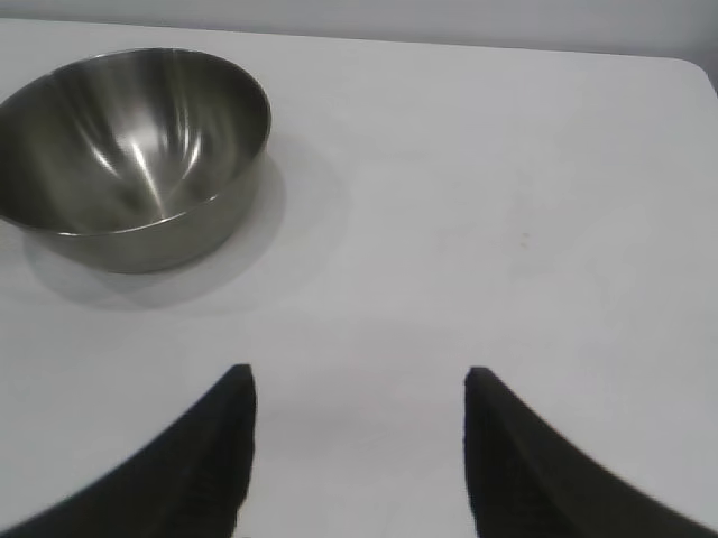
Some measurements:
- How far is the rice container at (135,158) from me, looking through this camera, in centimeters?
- 49.8 centimeters.
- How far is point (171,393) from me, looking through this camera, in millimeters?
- 365 millimeters.
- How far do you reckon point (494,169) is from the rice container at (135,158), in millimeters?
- 310 millimeters.
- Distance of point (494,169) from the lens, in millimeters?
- 502 millimeters.
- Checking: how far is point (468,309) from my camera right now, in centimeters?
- 40.4 centimeters.
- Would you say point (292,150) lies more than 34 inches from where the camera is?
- No.
